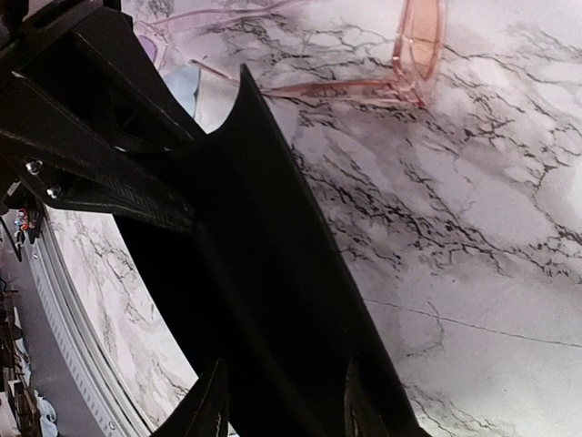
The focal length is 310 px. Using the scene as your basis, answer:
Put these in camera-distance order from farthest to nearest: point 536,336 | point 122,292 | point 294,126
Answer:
point 122,292 → point 294,126 → point 536,336

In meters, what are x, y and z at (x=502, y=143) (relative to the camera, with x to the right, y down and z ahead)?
(0.100, -0.033, 0.117)

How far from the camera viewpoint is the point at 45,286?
0.353 metres

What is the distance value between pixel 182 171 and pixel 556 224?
0.517 ft

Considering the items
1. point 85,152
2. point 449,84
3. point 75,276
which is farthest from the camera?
point 75,276

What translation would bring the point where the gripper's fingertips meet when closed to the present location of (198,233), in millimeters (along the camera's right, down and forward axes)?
(-31, -46, 16)

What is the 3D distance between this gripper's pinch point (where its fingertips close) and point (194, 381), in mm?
138

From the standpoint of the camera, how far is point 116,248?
25.0cm

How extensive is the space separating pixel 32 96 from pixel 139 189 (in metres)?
0.047

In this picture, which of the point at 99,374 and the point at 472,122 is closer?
the point at 472,122

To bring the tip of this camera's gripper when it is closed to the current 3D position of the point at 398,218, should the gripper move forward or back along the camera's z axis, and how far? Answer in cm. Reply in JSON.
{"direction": "forward", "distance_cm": 4.6}

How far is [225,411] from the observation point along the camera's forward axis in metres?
0.086

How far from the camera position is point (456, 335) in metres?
0.122

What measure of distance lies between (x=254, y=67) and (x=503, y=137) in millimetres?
151

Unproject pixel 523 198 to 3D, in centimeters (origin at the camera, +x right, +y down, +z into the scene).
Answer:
(10.6, -0.8, 11.1)

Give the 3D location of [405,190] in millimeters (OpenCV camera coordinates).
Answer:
(57, -12, 139)

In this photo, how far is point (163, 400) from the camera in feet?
0.701

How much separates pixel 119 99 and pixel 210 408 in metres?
0.119

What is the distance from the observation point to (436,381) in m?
0.124

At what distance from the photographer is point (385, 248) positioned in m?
0.142

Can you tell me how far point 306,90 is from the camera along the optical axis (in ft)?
0.549

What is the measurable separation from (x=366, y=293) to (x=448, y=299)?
40 mm

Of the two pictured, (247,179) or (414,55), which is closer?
(247,179)

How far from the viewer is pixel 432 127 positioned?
0.438 feet

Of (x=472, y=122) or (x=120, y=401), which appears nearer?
(x=472, y=122)

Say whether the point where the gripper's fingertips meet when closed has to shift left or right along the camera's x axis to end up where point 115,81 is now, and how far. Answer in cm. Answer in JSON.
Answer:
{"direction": "left", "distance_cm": 5.7}

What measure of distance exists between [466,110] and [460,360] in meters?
0.116
